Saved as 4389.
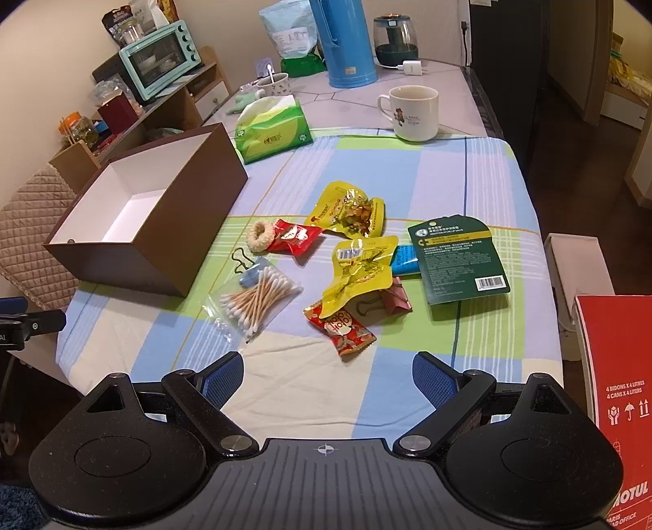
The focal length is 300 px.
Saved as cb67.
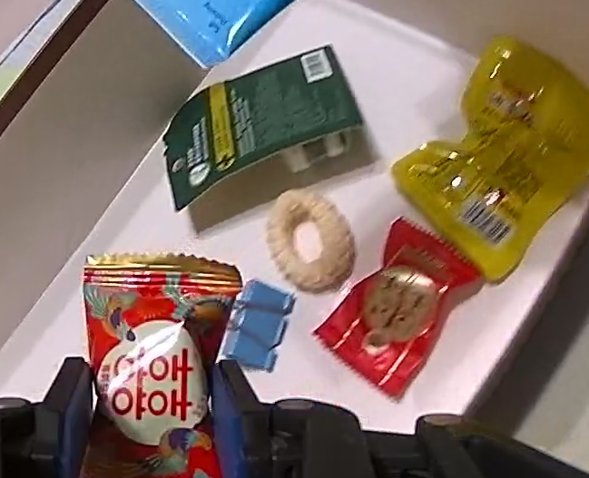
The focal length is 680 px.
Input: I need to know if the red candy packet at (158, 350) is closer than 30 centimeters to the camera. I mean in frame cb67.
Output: Yes.
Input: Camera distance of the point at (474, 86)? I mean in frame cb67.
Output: The distance between the camera and the point at (474, 86) comes out to 34.3 centimeters.
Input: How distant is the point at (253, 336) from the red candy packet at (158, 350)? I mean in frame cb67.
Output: The distance from the red candy packet at (158, 350) to the point at (253, 336) is 19.2 centimeters.
